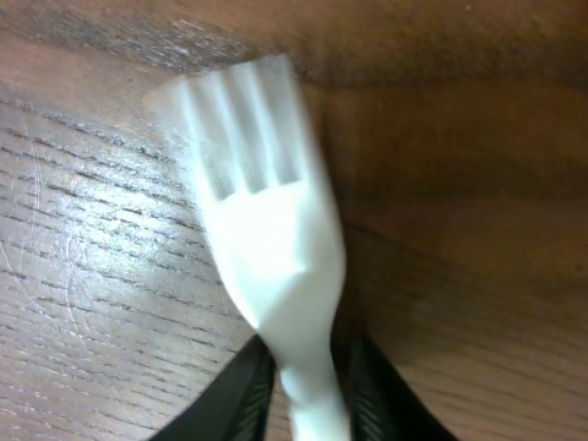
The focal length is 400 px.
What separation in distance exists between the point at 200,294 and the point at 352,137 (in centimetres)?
4.9

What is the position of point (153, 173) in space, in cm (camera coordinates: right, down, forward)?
(-2.9, -1.0, 8.2)

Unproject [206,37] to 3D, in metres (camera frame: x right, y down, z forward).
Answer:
(-0.016, -0.033, 0.072)

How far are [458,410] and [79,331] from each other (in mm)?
97

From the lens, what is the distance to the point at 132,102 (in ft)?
0.254

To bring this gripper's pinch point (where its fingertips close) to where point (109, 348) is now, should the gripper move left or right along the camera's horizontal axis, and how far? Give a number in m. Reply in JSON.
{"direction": "left", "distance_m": 0.050}

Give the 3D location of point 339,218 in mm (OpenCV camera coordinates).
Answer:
(10, 0, 82)

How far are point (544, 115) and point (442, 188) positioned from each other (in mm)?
22

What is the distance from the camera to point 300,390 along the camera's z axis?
0.301 feet

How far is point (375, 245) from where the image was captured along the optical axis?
8.4 cm

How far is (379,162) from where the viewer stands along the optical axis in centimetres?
7.7

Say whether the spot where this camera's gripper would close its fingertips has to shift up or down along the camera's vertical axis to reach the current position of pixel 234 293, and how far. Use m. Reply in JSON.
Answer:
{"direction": "up", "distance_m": 0.019}

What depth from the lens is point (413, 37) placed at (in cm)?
6.8

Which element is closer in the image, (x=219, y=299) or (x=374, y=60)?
(x=374, y=60)

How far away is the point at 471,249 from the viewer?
0.269ft

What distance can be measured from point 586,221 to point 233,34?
7.7 cm

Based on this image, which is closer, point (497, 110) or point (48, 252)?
point (497, 110)

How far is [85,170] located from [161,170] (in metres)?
0.016

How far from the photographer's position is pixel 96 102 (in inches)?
3.07

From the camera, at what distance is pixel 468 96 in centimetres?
7.1

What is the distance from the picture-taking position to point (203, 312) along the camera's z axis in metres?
0.094

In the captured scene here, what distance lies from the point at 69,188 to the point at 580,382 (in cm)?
12.5

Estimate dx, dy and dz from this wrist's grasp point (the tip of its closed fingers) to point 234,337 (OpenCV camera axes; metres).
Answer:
(-0.018, -0.006, 0.001)

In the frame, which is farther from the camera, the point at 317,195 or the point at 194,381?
the point at 194,381

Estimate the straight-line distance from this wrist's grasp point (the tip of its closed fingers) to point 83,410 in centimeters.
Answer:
6.5
